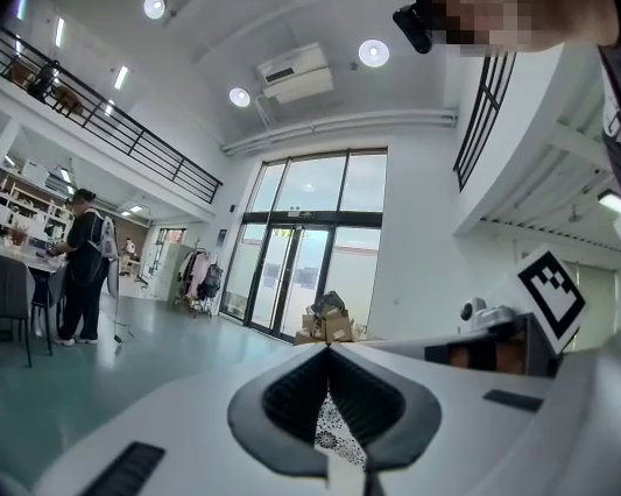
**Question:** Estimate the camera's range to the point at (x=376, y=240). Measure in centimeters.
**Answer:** approx. 304.2 centimeters

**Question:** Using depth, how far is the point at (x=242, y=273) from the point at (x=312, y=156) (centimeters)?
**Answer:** approx. 332.0 centimeters

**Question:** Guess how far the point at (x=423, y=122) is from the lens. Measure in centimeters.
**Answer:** approx. 281.9 centimeters

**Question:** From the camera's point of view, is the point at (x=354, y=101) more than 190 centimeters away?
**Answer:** yes

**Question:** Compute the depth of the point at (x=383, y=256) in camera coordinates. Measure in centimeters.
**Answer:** approx. 264.2 centimeters

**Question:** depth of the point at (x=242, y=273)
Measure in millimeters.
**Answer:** approx. 3995 millimeters

